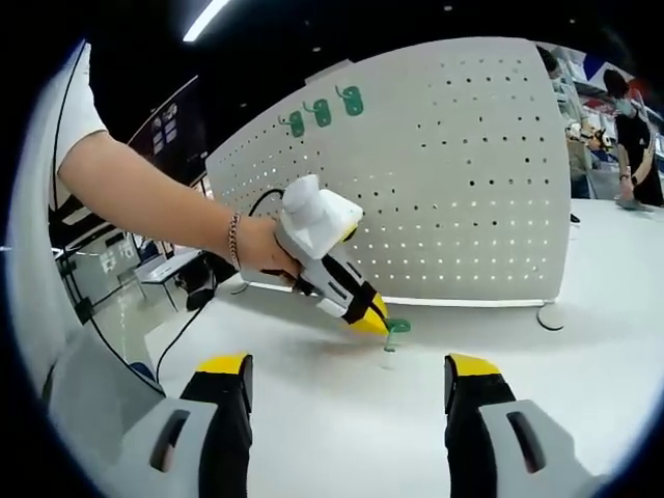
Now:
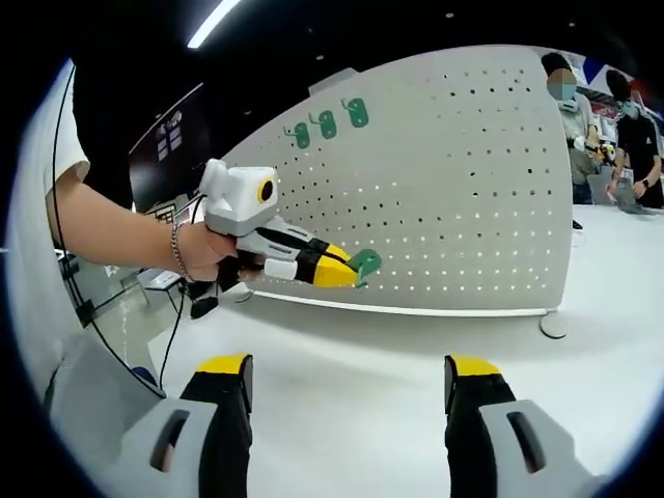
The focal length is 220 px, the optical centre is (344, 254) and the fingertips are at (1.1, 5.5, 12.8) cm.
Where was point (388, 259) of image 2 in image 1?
[383, 248]
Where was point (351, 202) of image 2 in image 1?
[346, 191]
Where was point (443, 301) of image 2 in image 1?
[439, 290]
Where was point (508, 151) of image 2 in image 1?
[505, 139]
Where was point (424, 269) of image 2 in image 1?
[420, 257]
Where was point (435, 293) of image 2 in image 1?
[431, 282]
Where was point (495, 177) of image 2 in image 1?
[491, 165]
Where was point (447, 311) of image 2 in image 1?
[444, 301]
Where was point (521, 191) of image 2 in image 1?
[518, 179]
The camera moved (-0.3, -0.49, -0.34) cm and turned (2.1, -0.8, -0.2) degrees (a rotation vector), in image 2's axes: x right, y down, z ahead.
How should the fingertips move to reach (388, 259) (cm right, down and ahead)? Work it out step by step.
Match in image 1: (383, 248)
Lens distortion: small
With the camera's turn undone = (383, 248) rotated by (-2.1, 0.8, 0.2) degrees = (386, 256)
Disparity in y = 256 − 259 = -3 px, too small to triangulate
Depth by eye ≈ 32.7 cm
Right of the camera ≈ 6.6 cm
Down from the camera ≈ 0.9 cm
From the fingertips = (right, down, depth) − fingertips = (6.6, 0.9, 32.7) − (1.1, 5.5, 12.8) = (5.5, -4.6, 19.9) cm
Between the fingers? no
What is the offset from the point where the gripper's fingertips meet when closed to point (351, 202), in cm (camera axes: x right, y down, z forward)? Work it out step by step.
Match in image 1: (346, 191)
Lens distortion: small
With the camera's turn undone = (346, 191) rotated by (-2.1, 0.8, 0.2) degrees = (349, 200)
Disparity in x = 349 − 351 = -2 px, too small to triangulate
Depth by eye ≈ 32.0 cm
Right of the camera = (x − centre x) × depth ÷ focal length = (351 − 344) × 32.0 ÷ 220 = 1.0 cm
Down from the camera = (y − centre y) × depth ÷ focal length = (202 − 254) × 32.0 ÷ 220 = -7.6 cm
From the fingertips = (right, down, depth) − fingertips = (1.0, -7.6, 32.0) − (1.1, 5.5, 12.8) = (-0.1, -13.1, 19.2) cm
Between the fingers? no
